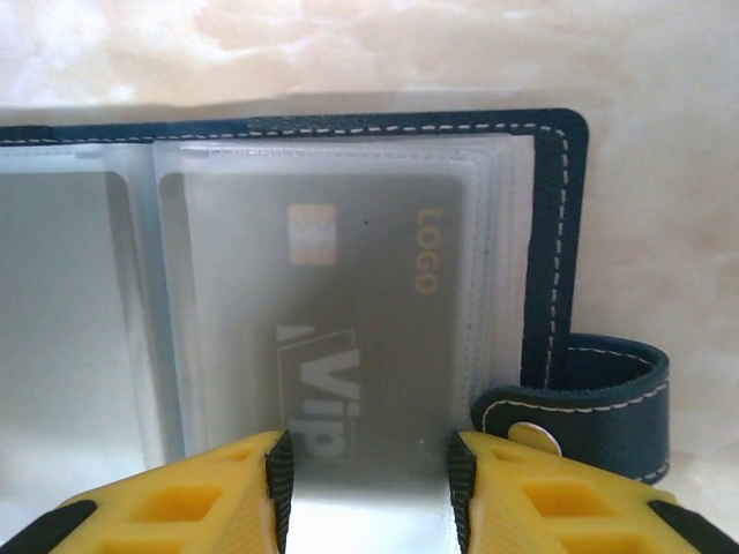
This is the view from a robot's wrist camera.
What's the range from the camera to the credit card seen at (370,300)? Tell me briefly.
Roughly 8.5 centimetres from the viewpoint.
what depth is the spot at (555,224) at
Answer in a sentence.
It's about 8.0 centimetres away.
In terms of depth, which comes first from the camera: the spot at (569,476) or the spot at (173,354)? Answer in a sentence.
The nearer one is the spot at (569,476).
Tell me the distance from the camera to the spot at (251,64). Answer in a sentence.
I'd say 8.6 centimetres.
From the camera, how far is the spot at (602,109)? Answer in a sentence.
That's 7.8 centimetres.
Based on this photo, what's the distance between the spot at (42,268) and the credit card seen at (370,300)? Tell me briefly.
Around 7.1 centimetres, point to point.
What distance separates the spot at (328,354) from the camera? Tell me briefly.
Depth: 8.9 centimetres.
